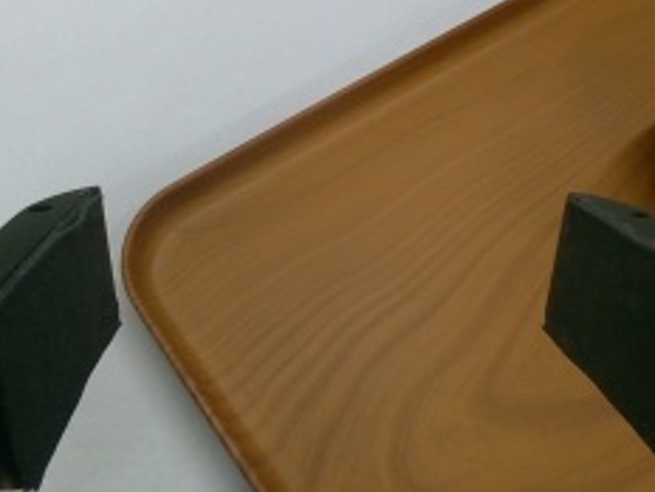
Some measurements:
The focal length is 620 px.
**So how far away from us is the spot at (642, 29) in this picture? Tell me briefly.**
The depth is 0.295 metres.

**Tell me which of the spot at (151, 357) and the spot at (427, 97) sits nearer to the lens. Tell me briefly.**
It's the spot at (151, 357).

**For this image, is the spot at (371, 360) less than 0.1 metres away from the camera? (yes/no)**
No

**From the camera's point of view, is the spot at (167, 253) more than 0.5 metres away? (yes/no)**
No

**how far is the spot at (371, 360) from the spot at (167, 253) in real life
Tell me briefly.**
approx 0.081 metres

